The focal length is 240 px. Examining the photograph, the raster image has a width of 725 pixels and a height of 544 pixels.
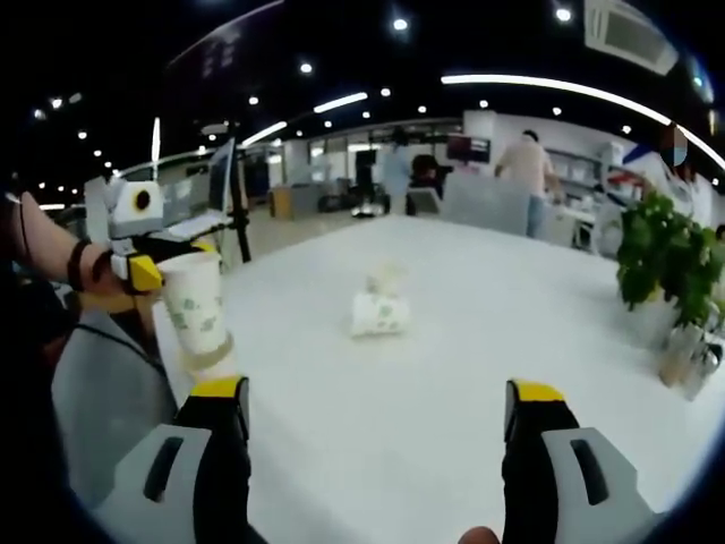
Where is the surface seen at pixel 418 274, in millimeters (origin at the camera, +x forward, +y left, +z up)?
(584, -107, 3)

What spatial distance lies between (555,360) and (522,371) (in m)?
0.07

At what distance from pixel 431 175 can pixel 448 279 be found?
6.457ft

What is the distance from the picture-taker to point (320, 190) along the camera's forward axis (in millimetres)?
5252

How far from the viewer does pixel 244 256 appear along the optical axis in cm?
81.5

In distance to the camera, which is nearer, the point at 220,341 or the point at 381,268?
the point at 220,341

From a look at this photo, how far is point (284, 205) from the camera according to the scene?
5017 mm

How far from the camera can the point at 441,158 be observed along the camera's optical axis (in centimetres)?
496.4

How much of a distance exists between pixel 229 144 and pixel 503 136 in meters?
5.15

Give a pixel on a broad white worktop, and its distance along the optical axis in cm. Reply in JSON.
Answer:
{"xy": [476, 340], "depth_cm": 35.0}

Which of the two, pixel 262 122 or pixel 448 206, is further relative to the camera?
pixel 262 122

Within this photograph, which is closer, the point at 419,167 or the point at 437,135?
the point at 419,167

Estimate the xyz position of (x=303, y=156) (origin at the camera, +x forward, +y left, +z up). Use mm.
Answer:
(5328, 1805, 2996)

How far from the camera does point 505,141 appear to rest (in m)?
3.83

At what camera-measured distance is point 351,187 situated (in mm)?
5398

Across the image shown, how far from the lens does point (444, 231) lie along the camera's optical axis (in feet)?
3.23

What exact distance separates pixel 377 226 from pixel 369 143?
517.5 centimetres

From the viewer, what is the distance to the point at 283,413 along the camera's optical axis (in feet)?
0.77
